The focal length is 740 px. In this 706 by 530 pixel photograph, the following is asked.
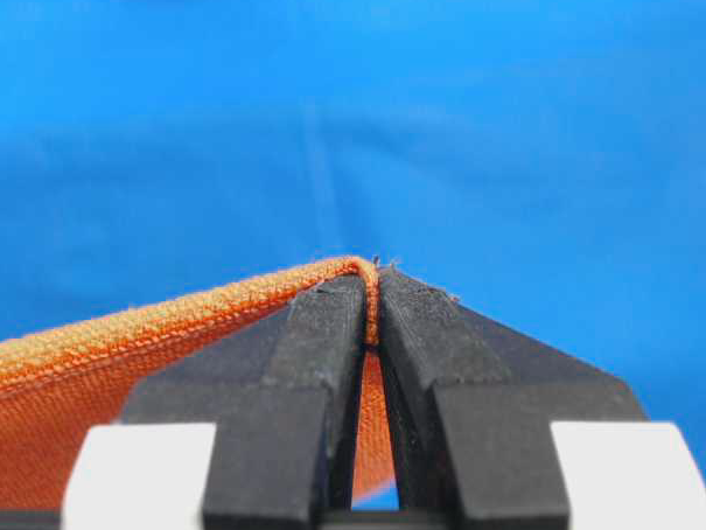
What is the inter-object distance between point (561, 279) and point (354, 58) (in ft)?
0.545

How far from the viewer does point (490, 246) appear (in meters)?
0.354

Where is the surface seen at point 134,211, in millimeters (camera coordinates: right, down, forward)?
(-108, -26, 366)

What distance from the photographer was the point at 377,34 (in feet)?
1.366

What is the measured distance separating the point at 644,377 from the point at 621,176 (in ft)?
0.342

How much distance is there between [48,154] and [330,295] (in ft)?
1.011

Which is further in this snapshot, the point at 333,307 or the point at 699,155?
the point at 699,155

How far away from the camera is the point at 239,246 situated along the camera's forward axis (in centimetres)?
35.6

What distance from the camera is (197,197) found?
36.9 cm

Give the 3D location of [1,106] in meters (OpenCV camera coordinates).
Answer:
(-0.191, -0.086, 0.398)

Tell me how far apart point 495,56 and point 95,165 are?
0.728ft

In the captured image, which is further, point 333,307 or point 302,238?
point 302,238

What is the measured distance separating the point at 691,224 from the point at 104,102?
0.307m

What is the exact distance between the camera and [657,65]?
404mm

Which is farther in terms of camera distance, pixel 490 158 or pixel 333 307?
pixel 490 158

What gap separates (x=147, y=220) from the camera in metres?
0.364

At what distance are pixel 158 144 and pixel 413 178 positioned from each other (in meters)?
0.134

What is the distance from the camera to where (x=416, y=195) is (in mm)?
368

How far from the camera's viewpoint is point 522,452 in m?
0.070

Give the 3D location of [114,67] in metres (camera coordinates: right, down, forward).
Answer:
(-0.132, -0.110, 0.409)

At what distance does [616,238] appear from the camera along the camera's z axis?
1.167ft
